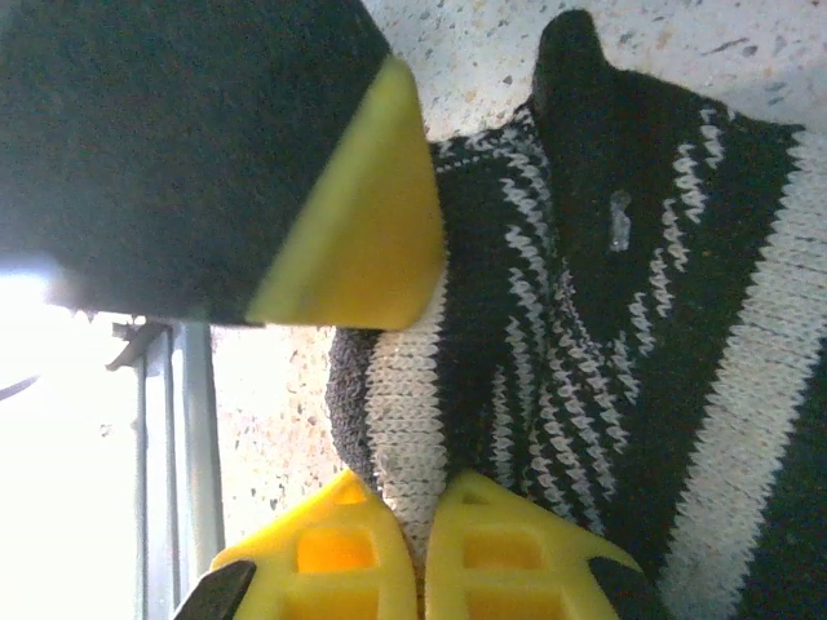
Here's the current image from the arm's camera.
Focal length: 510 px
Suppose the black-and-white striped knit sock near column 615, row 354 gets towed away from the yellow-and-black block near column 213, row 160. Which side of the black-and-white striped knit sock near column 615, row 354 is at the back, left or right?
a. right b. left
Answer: b
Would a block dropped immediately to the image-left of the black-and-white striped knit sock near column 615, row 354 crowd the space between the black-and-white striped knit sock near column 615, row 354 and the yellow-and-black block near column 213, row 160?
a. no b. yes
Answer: b
